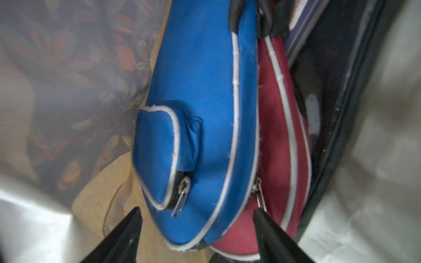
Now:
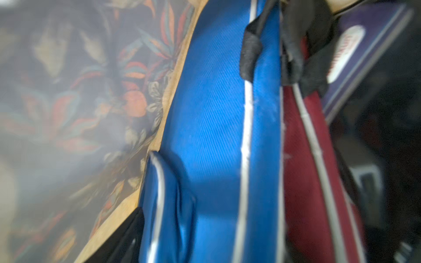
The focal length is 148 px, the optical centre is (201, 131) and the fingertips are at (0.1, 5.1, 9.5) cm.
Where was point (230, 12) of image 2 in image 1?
out of view
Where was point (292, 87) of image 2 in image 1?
[264, 39]
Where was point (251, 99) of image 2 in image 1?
[237, 46]
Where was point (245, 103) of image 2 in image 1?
[233, 50]
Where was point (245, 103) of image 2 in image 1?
[233, 49]
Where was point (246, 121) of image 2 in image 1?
[235, 63]
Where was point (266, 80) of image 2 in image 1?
[247, 33]
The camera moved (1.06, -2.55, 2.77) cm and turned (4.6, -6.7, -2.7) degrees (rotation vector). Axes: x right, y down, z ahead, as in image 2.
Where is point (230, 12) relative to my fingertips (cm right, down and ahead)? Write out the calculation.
Same point in image 1: out of view, so can't triangulate
Depth ~ 11.1 cm
Right of the camera ~ 2.2 cm
Down from the camera ~ -8.4 cm
Offset = (right, down, depth) - fingertips = (2.2, -8.4, 11.1) - (0.1, 5.1, 9.5) = (2.1, -13.5, 1.6) cm
Between the fingers? no
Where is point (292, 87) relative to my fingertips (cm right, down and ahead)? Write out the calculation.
Same point in image 1: (264, 39)
Lens distortion: small, but non-square pixels can throw off triangulation
Depth ~ 8.3 cm
Right of the camera ~ 5.1 cm
Down from the camera ~ -2.3 cm
Offset = (right, down, depth) - fingertips = (5.1, -2.3, 8.3) - (0.1, 5.1, 9.5) = (5.0, -7.4, -1.2) cm
Between the fingers? no
